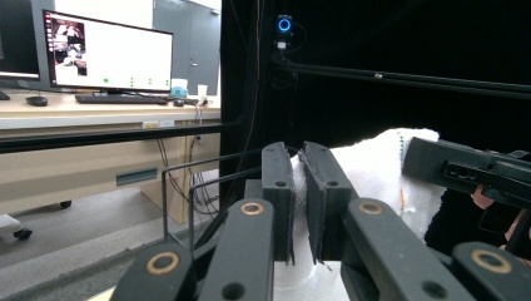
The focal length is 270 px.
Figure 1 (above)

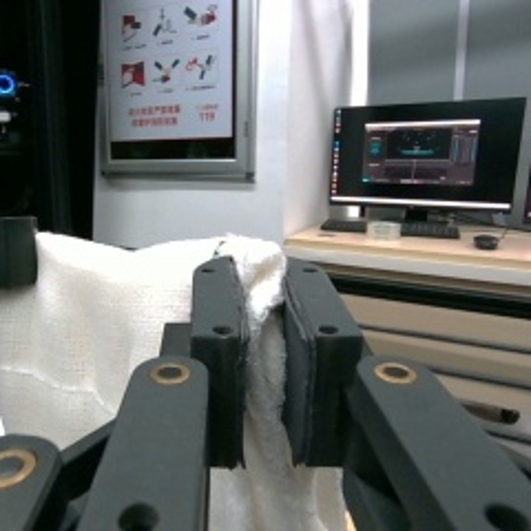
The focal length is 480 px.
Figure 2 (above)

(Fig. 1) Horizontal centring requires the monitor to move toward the right.
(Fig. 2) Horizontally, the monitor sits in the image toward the right.
